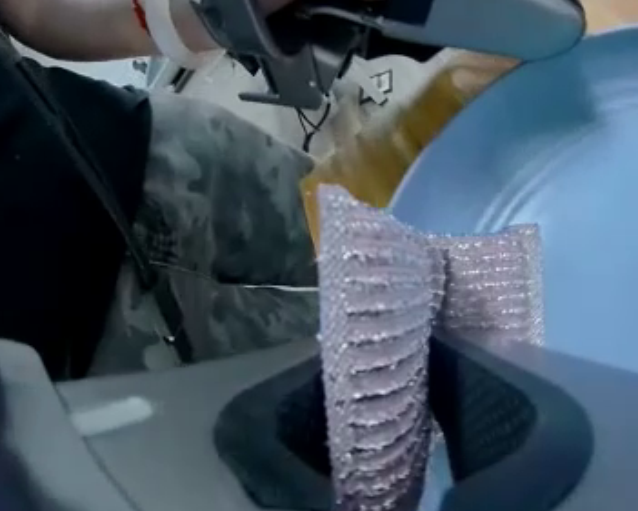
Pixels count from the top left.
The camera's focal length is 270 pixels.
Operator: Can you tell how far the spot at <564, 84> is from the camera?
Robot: About 6.7 centimeters from the camera.
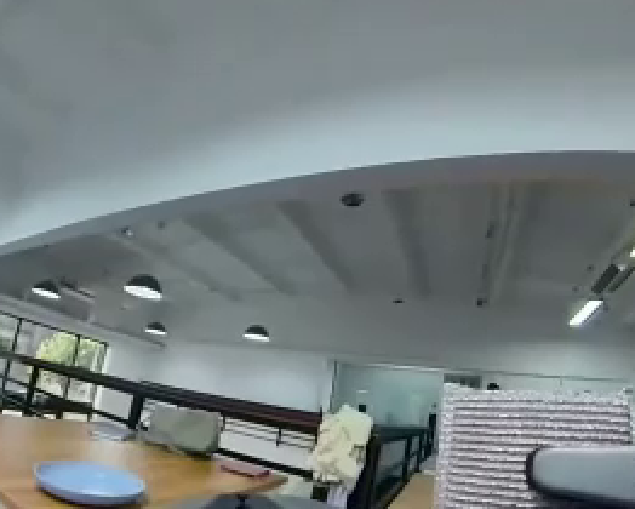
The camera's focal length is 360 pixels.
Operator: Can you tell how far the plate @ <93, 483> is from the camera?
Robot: About 62.0 centimeters from the camera.
